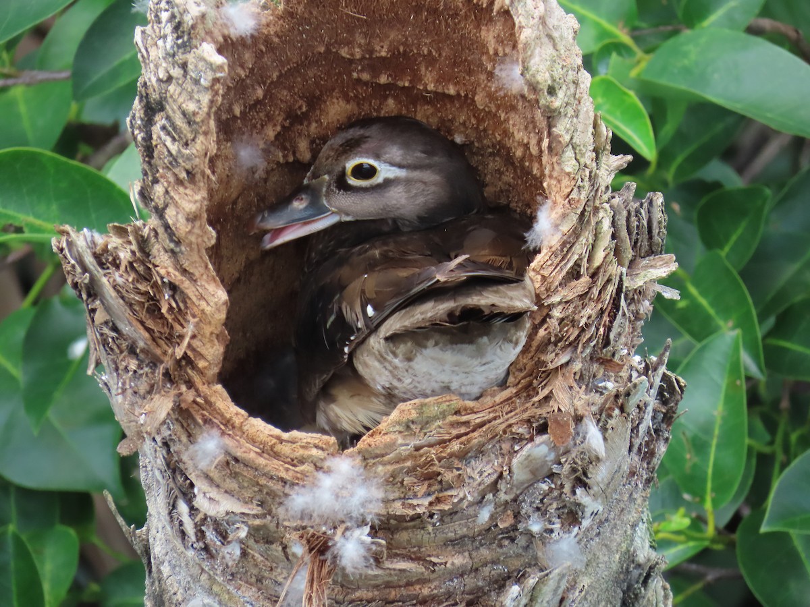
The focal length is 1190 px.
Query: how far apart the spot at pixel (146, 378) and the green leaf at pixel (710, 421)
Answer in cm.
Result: Close to 27.6 cm.
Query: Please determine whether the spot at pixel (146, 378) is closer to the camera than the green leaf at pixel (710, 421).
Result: yes
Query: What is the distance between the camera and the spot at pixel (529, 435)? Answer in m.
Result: Close to 0.427 m.
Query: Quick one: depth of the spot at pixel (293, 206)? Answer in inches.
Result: 22.0 in, roughly.
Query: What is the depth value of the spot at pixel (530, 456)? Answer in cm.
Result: It's 42.0 cm away.
